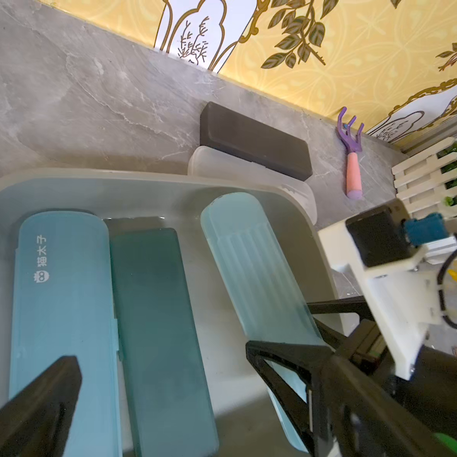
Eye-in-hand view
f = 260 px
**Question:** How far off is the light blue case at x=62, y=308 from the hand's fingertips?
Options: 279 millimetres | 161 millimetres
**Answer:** 161 millimetres

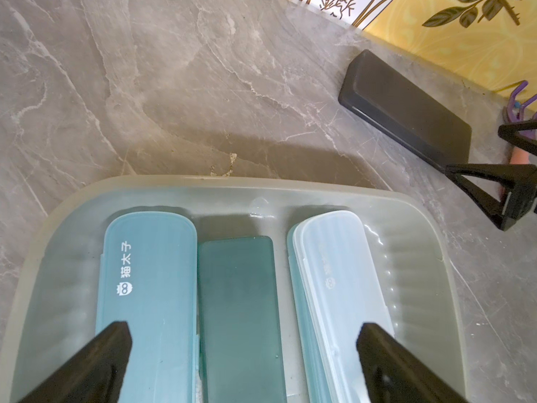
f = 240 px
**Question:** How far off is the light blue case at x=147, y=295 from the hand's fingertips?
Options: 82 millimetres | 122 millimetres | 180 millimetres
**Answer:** 122 millimetres

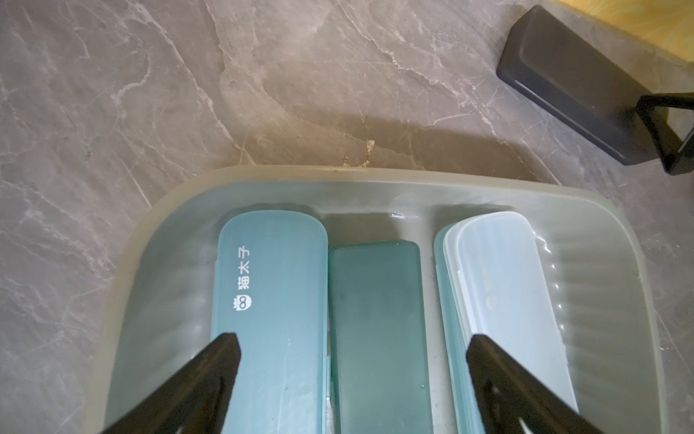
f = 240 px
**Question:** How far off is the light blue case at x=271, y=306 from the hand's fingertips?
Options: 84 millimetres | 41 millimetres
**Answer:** 84 millimetres

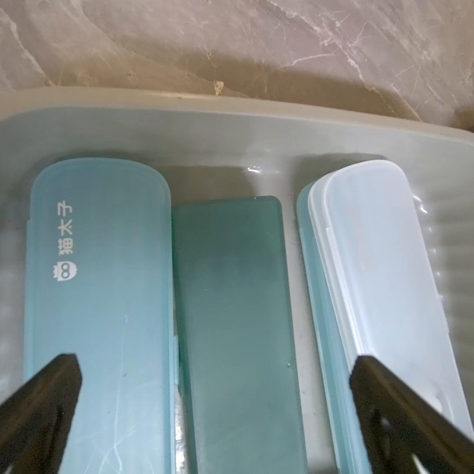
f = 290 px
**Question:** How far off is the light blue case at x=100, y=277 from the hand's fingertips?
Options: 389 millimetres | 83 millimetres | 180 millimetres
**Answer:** 83 millimetres

